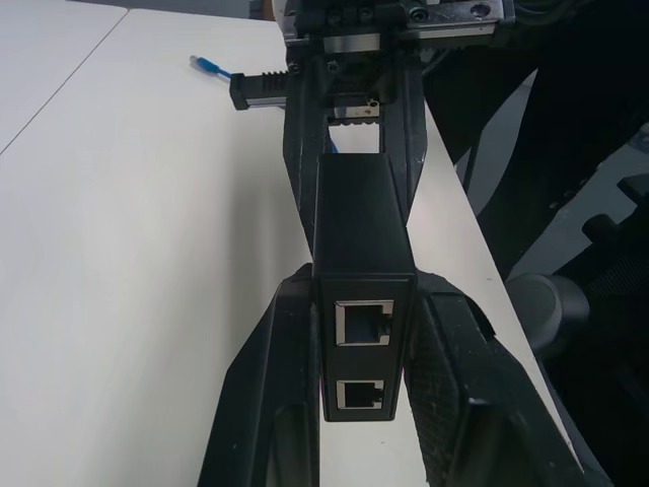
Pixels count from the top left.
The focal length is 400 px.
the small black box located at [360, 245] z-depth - 8.5 centimeters
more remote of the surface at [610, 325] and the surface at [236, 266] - the surface at [610, 325]
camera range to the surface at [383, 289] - 7.7 centimeters
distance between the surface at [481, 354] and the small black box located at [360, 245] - 3.2 centimeters
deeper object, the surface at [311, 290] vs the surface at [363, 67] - the surface at [363, 67]
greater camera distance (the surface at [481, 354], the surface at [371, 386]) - the surface at [371, 386]
